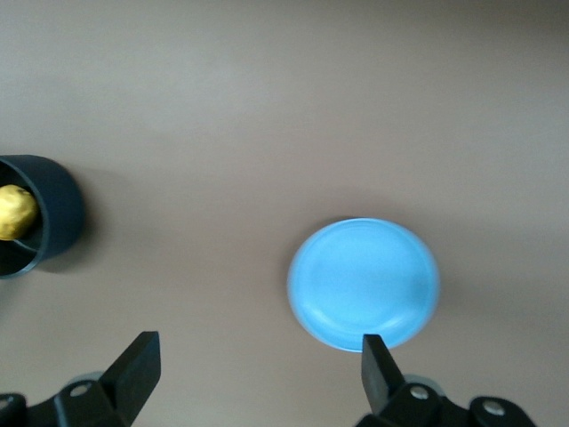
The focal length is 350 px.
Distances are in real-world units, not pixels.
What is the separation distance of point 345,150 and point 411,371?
0.346 m

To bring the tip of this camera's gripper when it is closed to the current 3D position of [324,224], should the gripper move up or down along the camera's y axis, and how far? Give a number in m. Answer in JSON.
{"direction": "up", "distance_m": 0.046}

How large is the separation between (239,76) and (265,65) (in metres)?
0.038

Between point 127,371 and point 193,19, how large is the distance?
0.470 metres

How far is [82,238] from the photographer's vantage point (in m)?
0.534

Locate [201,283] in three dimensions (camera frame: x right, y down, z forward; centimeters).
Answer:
(-13.1, 10.5, 52.8)

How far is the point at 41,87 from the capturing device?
1.626ft

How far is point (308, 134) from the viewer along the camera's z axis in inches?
18.51

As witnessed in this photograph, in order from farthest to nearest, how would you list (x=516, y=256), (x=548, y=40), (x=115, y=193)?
(x=115, y=193), (x=516, y=256), (x=548, y=40)

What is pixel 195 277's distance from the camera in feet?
1.730

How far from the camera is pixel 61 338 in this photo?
0.573m

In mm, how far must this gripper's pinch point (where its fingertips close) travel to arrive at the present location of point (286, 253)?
341

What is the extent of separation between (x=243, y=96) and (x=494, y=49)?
12.86 inches

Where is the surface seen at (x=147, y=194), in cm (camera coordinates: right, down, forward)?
(-20.8, -3.1, 51.1)

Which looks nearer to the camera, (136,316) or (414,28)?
(414,28)

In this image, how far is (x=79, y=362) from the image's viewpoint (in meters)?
0.578

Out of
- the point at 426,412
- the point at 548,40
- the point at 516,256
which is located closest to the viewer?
the point at 426,412

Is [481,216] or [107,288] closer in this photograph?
[481,216]

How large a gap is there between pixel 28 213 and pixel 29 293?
0.156 m

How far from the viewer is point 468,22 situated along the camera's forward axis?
425 millimetres

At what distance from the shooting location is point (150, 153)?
0.498m

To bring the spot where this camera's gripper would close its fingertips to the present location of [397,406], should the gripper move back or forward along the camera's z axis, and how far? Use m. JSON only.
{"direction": "back", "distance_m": 0.065}

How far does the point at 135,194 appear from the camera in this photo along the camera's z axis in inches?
20.17

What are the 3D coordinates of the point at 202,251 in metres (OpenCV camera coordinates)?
(-0.127, 0.055, 0.518)

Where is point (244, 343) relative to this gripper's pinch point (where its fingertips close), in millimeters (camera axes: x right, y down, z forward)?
(-55, 143, 376)

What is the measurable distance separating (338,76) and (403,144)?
125 millimetres

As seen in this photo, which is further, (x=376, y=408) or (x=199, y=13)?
(x=199, y=13)
